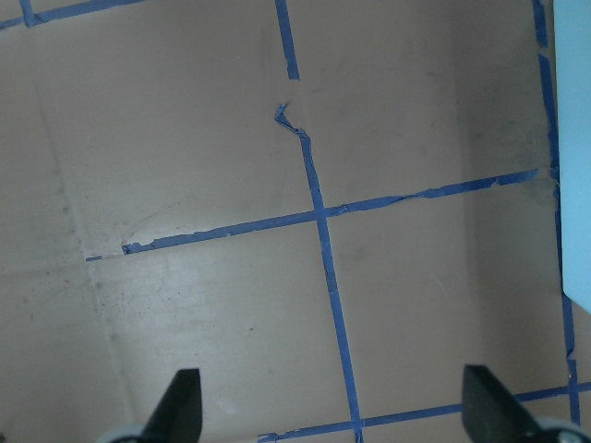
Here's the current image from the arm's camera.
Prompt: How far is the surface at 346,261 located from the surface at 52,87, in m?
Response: 0.34 m

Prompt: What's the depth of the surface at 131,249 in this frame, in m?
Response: Maybe 0.45 m.

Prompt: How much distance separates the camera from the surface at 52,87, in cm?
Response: It's 42 cm away.

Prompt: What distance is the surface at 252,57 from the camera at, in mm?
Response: Looks like 414 mm.

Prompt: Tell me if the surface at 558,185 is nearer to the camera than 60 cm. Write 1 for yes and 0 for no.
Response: 1

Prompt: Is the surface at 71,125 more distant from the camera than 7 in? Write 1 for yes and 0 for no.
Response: 1

